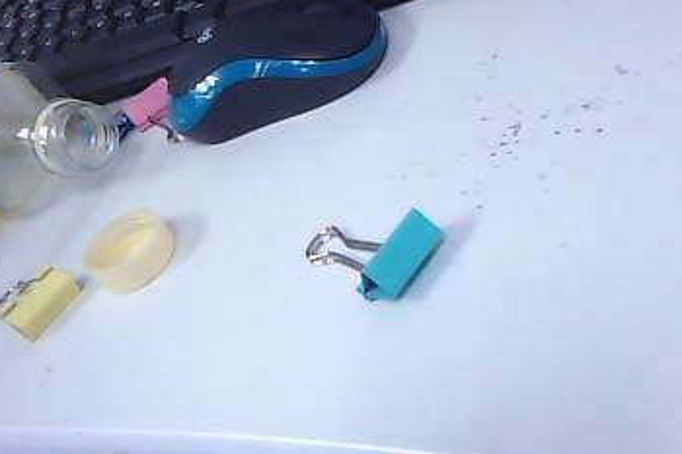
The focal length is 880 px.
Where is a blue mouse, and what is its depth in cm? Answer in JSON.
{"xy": [279, 61], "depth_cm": 34.2}
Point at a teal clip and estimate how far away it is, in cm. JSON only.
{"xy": [414, 242], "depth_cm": 24.9}
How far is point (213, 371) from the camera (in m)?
0.264
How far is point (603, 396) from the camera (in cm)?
19.7
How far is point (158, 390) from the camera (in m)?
0.269
